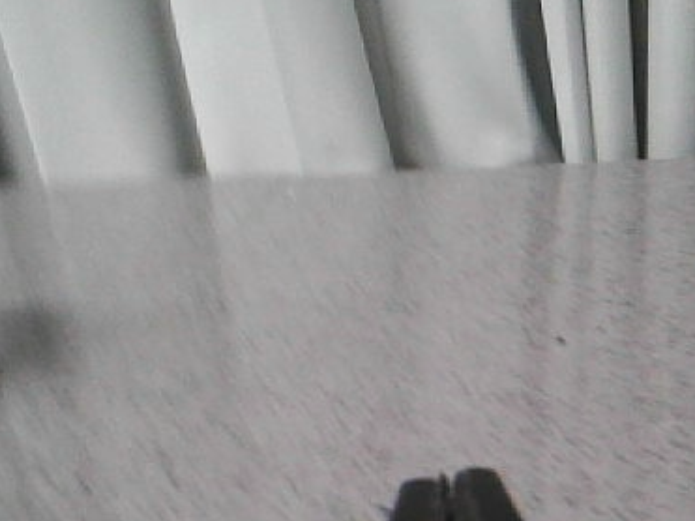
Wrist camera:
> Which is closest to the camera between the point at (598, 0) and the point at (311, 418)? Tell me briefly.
Going with the point at (311, 418).
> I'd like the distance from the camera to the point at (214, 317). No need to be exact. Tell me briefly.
Around 43 cm.
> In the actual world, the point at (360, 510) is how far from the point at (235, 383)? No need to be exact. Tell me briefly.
10 cm
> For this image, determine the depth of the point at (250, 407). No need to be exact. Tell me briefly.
I'd say 34 cm.
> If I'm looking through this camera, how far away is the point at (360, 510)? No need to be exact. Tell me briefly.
The depth is 28 cm.
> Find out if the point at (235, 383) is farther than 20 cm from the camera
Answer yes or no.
yes
